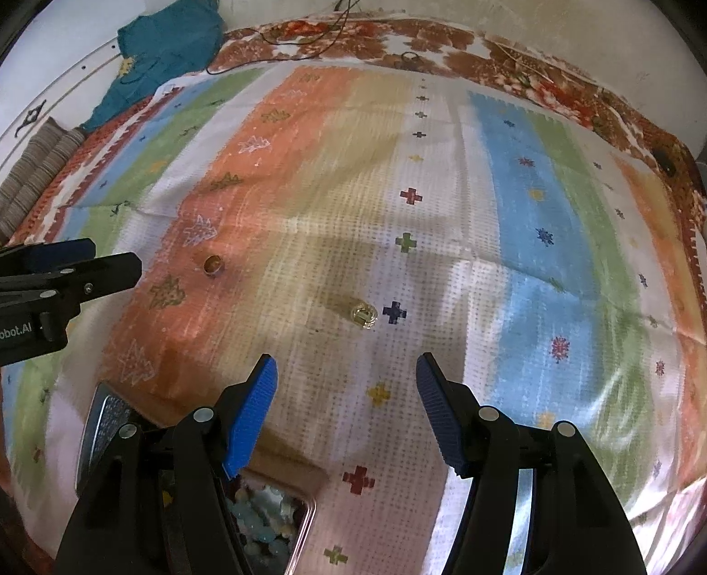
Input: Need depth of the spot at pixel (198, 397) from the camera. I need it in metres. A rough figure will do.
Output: 0.17 metres
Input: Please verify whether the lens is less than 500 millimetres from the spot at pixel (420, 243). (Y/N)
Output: Y
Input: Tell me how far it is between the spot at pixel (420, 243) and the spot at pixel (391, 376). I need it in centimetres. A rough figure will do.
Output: 10 centimetres
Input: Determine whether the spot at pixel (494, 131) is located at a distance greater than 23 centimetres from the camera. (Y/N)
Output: Y
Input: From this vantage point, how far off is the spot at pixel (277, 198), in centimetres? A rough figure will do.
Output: 24 centimetres
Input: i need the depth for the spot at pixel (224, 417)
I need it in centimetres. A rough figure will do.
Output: 7 centimetres
